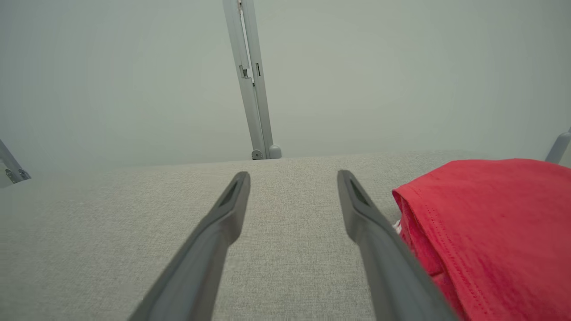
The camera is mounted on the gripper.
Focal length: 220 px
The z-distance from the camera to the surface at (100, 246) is 10.2 inches.
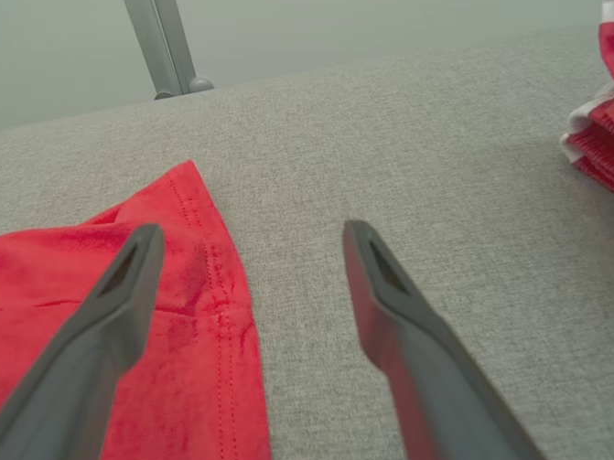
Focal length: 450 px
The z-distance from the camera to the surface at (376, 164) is 11.0 inches.
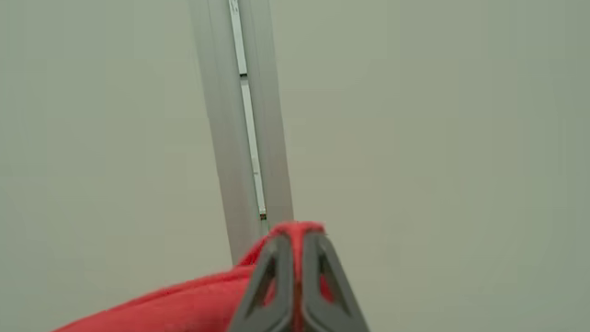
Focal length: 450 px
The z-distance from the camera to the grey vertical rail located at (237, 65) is 19.1 inches.
